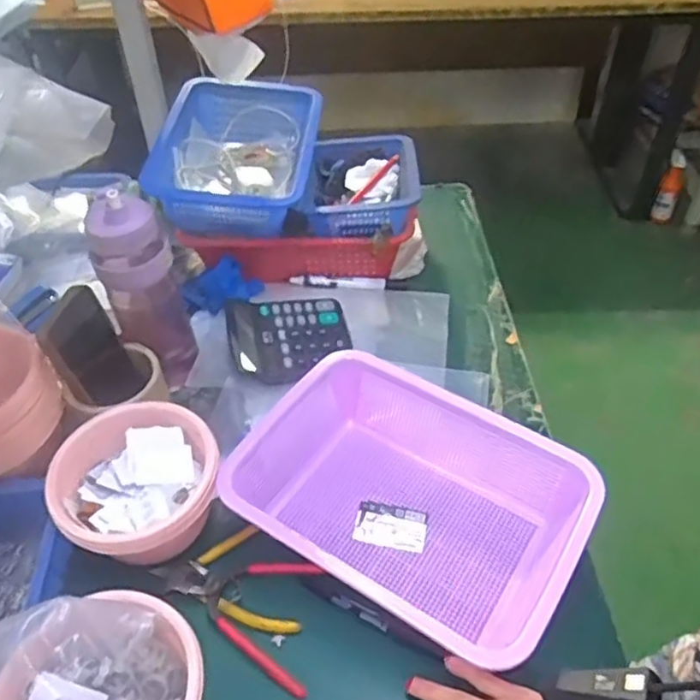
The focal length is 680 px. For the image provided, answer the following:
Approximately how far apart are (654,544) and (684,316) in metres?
0.799

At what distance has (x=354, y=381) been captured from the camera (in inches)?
28.96

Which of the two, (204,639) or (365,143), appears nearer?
(204,639)

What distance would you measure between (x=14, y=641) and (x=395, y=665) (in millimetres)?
312

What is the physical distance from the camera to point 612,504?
1743 mm

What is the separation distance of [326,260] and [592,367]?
1315 millimetres

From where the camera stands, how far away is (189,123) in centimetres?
102.0

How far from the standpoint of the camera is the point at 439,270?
100.8cm

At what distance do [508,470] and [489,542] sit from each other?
0.239 ft

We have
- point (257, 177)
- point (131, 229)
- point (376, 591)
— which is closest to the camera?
point (376, 591)

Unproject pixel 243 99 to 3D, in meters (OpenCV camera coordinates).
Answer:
(-0.158, -0.371, 1.001)

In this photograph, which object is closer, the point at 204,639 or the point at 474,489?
the point at 204,639

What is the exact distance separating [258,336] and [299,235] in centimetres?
16.1

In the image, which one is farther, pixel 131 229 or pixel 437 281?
pixel 437 281

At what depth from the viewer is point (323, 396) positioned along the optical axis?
733 millimetres

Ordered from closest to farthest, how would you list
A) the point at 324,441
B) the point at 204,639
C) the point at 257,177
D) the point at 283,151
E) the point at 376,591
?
the point at 376,591 < the point at 204,639 < the point at 324,441 < the point at 257,177 < the point at 283,151

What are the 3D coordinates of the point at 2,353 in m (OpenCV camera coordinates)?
(-0.365, 0.003, 0.713)

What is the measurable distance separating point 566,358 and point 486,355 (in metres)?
1.267

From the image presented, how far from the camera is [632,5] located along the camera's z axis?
2.025 meters

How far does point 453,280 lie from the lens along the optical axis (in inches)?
39.13

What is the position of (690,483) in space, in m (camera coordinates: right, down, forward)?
(0.858, 0.334, 1.724)

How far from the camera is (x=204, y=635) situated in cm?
60.7

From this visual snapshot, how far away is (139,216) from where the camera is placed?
669 millimetres
